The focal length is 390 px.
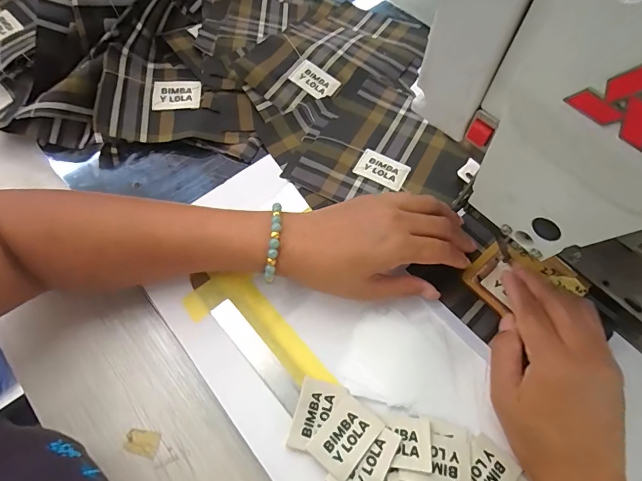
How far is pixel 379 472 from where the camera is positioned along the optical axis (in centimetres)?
26.5

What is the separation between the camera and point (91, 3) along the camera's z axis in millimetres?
394

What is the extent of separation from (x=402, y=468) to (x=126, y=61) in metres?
0.431

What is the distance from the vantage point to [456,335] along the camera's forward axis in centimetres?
32.0

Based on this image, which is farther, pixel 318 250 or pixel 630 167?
pixel 318 250

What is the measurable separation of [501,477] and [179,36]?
499mm

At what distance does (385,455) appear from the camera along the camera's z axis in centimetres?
27.0

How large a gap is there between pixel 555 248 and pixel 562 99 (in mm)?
104

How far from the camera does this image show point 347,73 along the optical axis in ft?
1.480

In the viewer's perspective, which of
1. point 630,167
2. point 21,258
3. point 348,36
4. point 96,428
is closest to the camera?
point 630,167

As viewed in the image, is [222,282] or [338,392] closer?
[338,392]

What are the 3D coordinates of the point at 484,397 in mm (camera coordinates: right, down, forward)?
(124, 119, 297)

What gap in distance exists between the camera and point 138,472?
0.950 feet

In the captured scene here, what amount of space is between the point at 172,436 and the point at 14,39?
0.483 m

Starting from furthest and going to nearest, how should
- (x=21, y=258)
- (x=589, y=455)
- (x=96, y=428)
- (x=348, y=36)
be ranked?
1. (x=348, y=36)
2. (x=96, y=428)
3. (x=21, y=258)
4. (x=589, y=455)

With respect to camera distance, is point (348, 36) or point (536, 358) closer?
point (536, 358)

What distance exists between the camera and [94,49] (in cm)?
39.7

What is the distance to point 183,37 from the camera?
42.9 centimetres

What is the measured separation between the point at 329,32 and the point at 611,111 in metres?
0.403

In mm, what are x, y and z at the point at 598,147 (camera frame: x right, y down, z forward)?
(128, -43, 181)

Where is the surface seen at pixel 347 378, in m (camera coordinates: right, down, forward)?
(0.020, 0.105, 0.300)

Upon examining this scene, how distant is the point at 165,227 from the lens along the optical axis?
286 mm

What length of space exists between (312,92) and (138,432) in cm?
36.2
